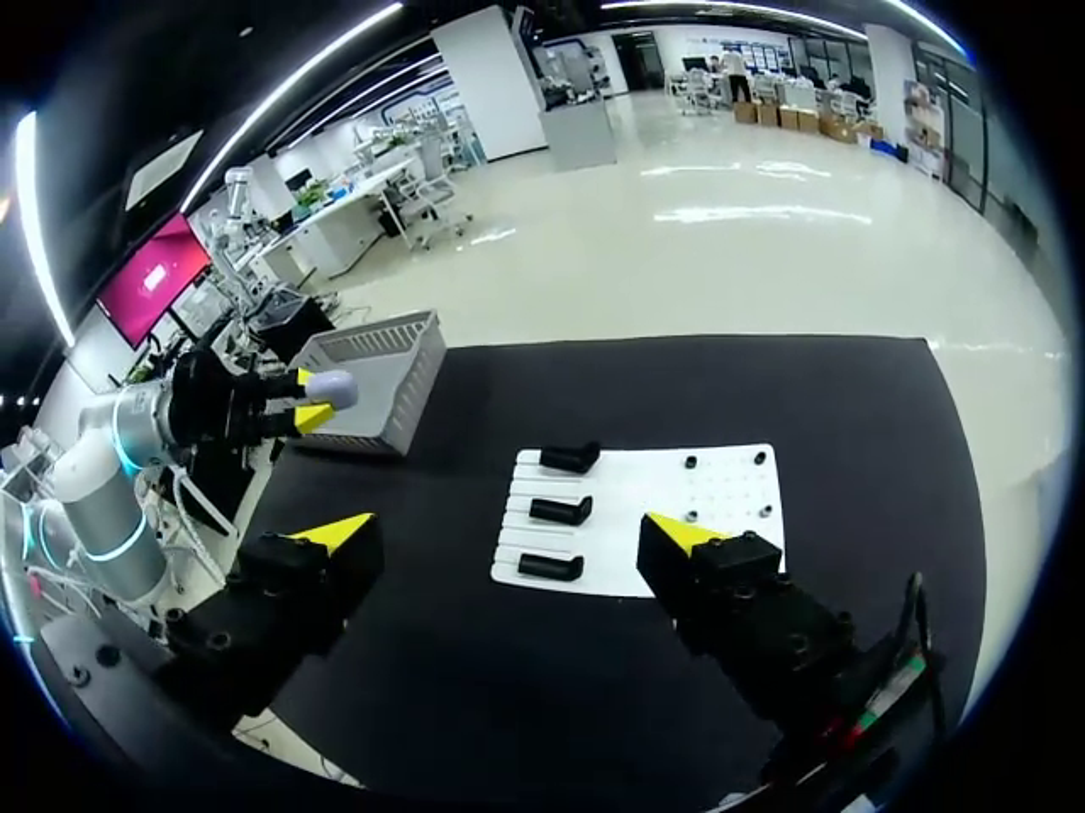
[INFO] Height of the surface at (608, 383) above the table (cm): 0.0
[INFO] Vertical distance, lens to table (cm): 35.8
